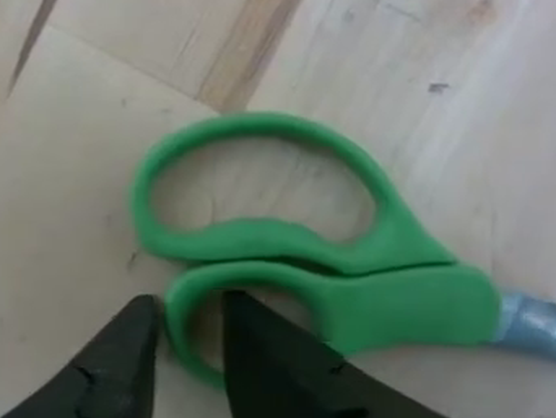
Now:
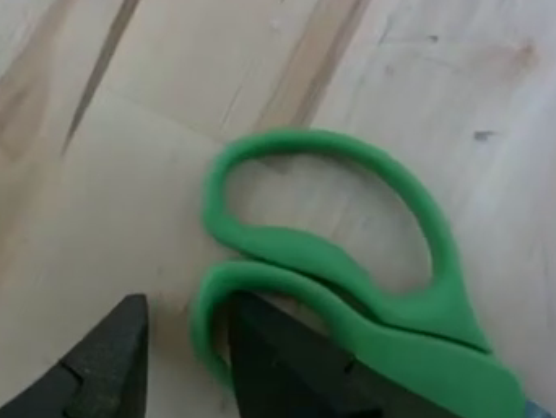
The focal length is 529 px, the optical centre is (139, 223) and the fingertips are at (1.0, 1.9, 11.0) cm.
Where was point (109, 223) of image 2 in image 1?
[57, 169]
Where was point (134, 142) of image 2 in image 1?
[83, 84]
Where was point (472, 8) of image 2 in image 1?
out of view
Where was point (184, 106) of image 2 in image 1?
[136, 47]
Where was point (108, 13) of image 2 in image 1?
out of view
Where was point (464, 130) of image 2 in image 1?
[419, 82]
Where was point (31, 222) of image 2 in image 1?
out of view
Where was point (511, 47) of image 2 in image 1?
out of view
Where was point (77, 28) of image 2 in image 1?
out of view
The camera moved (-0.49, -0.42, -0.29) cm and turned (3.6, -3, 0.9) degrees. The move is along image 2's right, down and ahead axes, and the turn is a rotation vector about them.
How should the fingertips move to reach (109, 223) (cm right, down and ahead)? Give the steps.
In image 1: (57, 169)
Lens distortion: small
With the camera's turn undone = (57, 169) rotated by (-3.6, 3, -0.9) degrees = (85, 204)
Shift in x = 85 - 109 = -24 px
Pixels from centre = 85 - 139 = -54 px
Depth = (focal length * move right - pixels from centre * move ahead) / shift = (529 * (-0.49) - (-54) * (-0.29)) / (-24) = (-259.21 - 15.66) / (-24) = -274.87 / (-24) = 11.5 cm
Right of the camera = (x - centre x) * depth / focal length = (109 - 139) * 11.5 / 529 = -0.7 cm
Down from the camera = (y - centre y) * depth / focal length = (223 - 223) * 11.5 / 529 = 0.0 cm
From the fingertips = (right, down, depth) - fingertips = (-0.7, 0.0, 11.5) - (1.0, 1.9, 11.0) = (-1.7, -1.9, 0.5) cm
Would closing now pinch that exact spot? maybe
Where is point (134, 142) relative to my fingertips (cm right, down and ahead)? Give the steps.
In image 1: (83, 84)
Lens distortion: small
With the camera's turn undone = (83, 84) rotated by (-3.6, 3, -0.9) degrees = (110, 120)
Shift in x = 110 - 134 = -24 px
Pixels from centre = 110 - 139 = -29 px
Depth = (focal length * move right - pixels from centre * move ahead) / shift = (529 * (-0.49) - (-29) * (-0.29)) / (-24) = (-259.21 - 8.41) / (-24) = -267.62 / (-24) = 11.2 cm
Right of the camera = (x - centre x) * depth / focal length = (134 - 139) * 11.2 / 529 = -0.1 cm
Down from the camera = (y - centre y) * depth / focal length = (142 - 223) * 11.2 / 529 = -1.7 cm
From the fingertips = (right, down, depth) - fingertips = (-0.1, -1.7, 11.2) - (1.0, 1.9, 11.0) = (-1.1, -3.6, 0.2) cm
Would closing now pinch that exact spot? no
